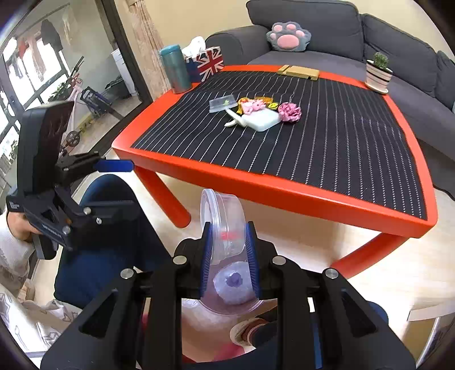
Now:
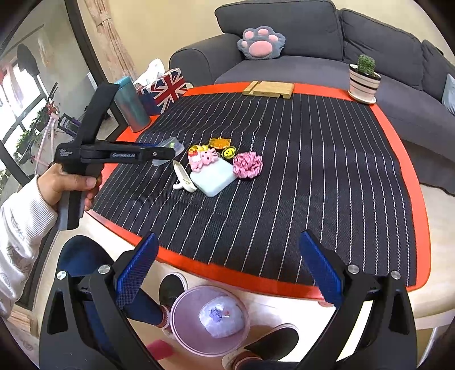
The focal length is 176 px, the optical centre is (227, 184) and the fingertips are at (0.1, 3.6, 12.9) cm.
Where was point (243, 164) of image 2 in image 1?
[287, 109]
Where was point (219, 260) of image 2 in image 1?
[272, 172]
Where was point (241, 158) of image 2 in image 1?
[286, 105]
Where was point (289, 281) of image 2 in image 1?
[329, 189]
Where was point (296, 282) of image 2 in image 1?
[335, 191]
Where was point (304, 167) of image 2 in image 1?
[331, 123]
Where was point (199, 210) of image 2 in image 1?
[250, 140]
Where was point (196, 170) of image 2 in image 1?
[248, 113]
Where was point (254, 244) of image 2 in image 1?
[299, 164]
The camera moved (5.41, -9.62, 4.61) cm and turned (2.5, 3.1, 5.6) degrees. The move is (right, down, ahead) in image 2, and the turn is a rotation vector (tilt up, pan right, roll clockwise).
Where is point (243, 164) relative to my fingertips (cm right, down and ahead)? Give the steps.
Match in image 1: (287, 109)
Lens distortion: too large to triangulate
Depth by eye ≈ 23.3 cm
Right of the camera = (x - centre x) * depth / focal length = (243 - 227) * 23.3 / 176 = 2.1 cm
Down from the camera = (y - centre y) * depth / focal length = (164 - 184) * 23.3 / 176 = -2.6 cm
Offset = (right, down, depth) - fingertips = (2.1, -2.6, 23.3) - (0.1, 3.6, 12.9) = (2.0, -6.2, 10.4) cm
Would the fingertips close on that exact spot? no
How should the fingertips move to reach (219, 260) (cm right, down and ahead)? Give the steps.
Match in image 1: (272, 172)
Lens distortion: small
Without the rotation = (272, 172) rotated by (-2.5, -3.1, -5.6) degrees = (261, 176)
Disparity in y = 176 - 260 = -84 px
Pixels from centre = 176 - 184 = -8 px
Depth = (focal length * move down - pixels from centre * move ahead) / disparity = (176 * (-9.62) - (-8) * 4.61) / (-84) = (-1693.12 - (-36.88)) / (-84) = -1656.24 / (-84) = 19.7 cm
Right of the camera ≈ -0.9 cm
Down from the camera ≈ 9.0 cm
Offset = (right, down, depth) - fingertips = (-0.9, 9.0, 19.7) - (0.1, 3.6, 12.9) = (-1.0, 5.4, 6.8) cm
Would the fingertips close on that exact spot? no
